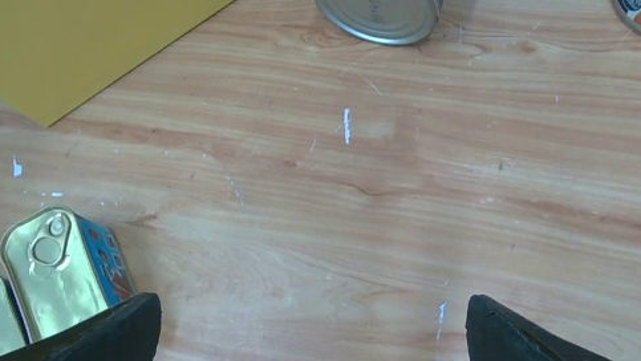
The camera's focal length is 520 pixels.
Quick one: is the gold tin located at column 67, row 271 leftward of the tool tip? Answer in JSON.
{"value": true}
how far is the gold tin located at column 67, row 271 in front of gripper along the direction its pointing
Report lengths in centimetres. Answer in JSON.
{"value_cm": 10.8}
